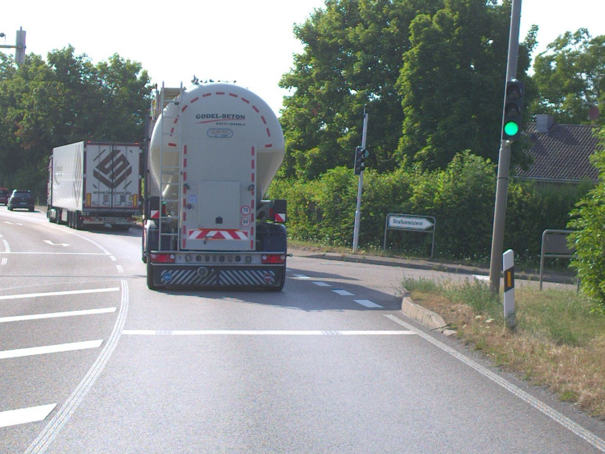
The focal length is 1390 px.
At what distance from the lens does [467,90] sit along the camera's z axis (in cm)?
4743

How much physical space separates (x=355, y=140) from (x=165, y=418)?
42069 millimetres

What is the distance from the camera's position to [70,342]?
15634 millimetres

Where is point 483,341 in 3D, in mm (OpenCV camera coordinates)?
(2032, 1274, 15654)

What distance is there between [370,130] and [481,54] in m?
5.86

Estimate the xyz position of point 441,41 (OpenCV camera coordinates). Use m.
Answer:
(4.77, -6.31, 47.79)

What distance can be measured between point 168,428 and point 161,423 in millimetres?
68

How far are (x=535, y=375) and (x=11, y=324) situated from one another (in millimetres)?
7639

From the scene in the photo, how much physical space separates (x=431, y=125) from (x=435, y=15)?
382 cm

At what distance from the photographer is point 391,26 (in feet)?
176

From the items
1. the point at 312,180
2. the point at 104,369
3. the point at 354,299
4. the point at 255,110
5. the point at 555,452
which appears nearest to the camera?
the point at 555,452

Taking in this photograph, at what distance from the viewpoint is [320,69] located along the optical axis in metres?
56.3

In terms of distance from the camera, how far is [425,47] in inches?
2087

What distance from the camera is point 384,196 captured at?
4491 centimetres

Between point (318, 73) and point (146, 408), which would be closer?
point (146, 408)

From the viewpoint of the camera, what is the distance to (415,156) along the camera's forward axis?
49.2 m

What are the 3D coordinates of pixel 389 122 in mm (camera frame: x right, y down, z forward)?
(3255, -3885, 51991)

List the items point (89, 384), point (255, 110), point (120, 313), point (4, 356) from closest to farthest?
point (89, 384) < point (4, 356) < point (120, 313) < point (255, 110)

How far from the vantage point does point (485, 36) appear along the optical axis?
47702mm

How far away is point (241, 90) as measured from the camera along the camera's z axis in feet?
81.6

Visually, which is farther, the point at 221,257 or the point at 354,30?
the point at 354,30

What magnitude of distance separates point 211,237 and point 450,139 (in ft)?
78.3

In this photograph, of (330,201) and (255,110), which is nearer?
(255,110)
